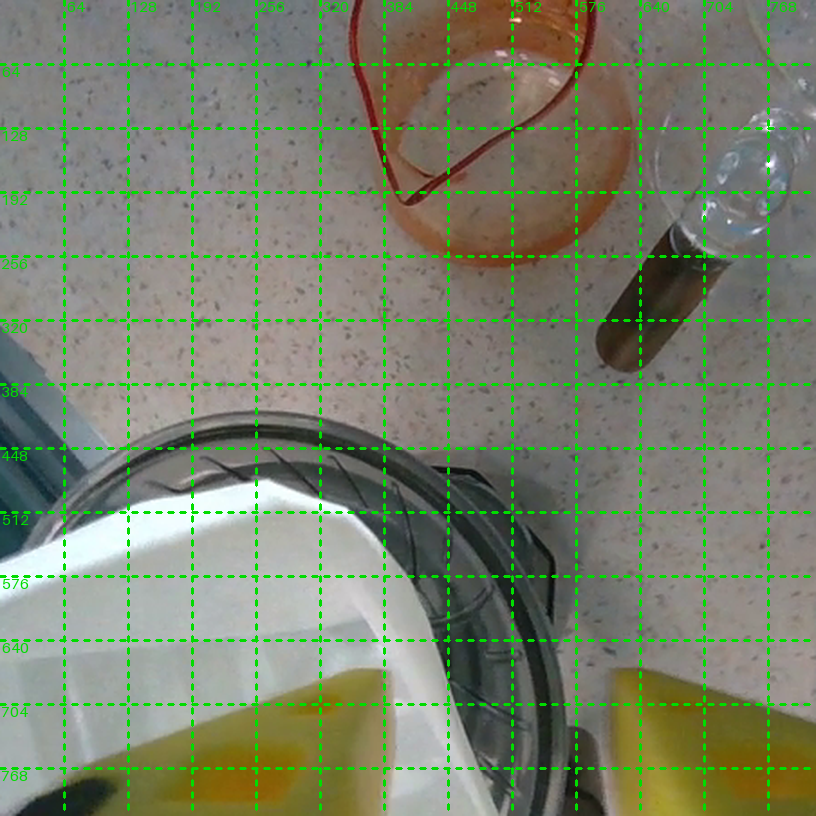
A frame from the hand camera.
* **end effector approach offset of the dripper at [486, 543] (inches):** 1.1
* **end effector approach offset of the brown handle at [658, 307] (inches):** 5.7
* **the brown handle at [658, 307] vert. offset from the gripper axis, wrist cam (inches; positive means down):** -0.5
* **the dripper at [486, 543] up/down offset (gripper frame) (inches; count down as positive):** -0.2
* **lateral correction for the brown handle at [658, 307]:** right
